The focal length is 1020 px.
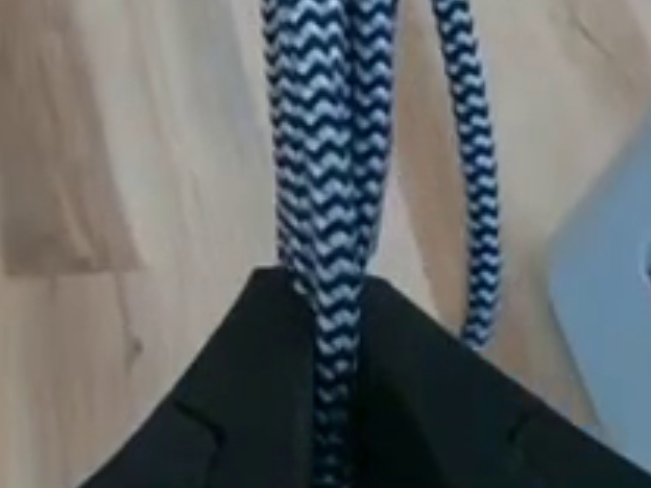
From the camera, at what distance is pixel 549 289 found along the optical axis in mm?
332

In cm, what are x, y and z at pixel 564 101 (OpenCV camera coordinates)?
(8.7, -5.3, 38.3)

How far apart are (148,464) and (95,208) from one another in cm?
24.3

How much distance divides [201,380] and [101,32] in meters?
0.273

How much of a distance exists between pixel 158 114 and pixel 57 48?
0.131 feet

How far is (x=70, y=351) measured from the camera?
11.02 inches

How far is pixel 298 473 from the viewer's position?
6.8 centimetres

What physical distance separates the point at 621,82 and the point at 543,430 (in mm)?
345

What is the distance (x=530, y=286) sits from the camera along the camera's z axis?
0.338 m

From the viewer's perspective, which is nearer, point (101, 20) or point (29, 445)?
point (29, 445)

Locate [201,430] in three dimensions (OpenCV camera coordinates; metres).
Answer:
(-0.009, 0.013, 0.072)

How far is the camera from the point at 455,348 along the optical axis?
0.090 m

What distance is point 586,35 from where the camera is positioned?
0.404m

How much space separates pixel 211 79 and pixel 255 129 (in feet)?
0.076

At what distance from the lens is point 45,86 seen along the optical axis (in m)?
0.318

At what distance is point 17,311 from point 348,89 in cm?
20.5

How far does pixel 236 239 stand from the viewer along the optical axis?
0.313m

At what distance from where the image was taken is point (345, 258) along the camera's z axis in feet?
0.316

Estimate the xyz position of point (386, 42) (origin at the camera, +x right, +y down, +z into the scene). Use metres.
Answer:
(0.006, -0.019, 0.098)
